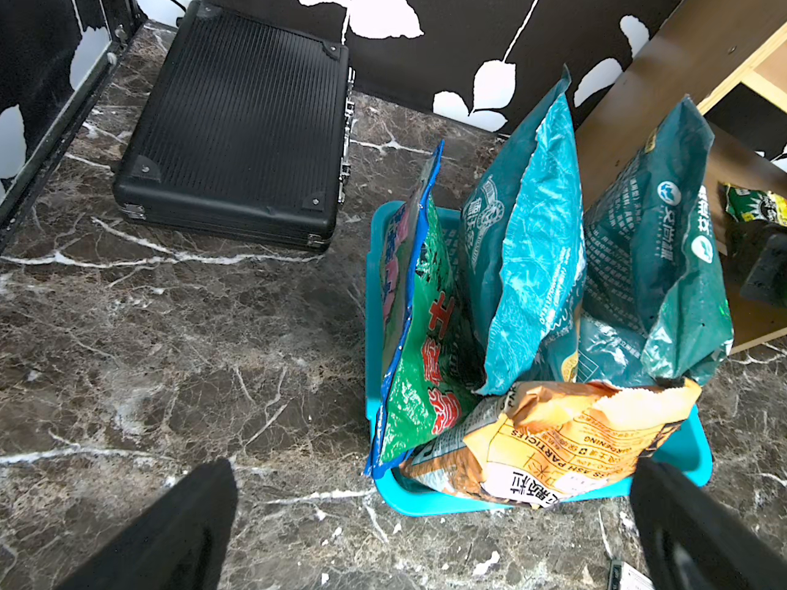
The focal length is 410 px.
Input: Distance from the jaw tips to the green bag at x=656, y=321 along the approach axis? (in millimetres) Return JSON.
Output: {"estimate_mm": 148}
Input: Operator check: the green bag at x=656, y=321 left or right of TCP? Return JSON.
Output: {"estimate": "right"}
